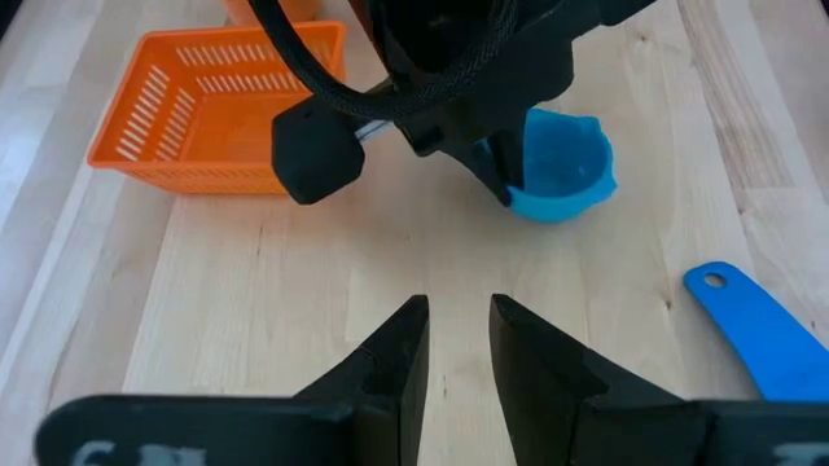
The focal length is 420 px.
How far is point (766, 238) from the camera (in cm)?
24.1
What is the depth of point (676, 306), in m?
0.23
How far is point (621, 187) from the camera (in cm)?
26.5
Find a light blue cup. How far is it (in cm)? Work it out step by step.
Location: (567, 150)
Opposite edges: (557, 221), (572, 116)
Size in pixels = sqrt((572 - 557)^2 + (221 - 116)^2) = 106 px
True size ≈ 6.2 cm
Distance from the camera = focal length * true size / size in pixels = 420 * 6.2 / 106 = 24.6 cm
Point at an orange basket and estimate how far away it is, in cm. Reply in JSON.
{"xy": [209, 84], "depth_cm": 32.8}
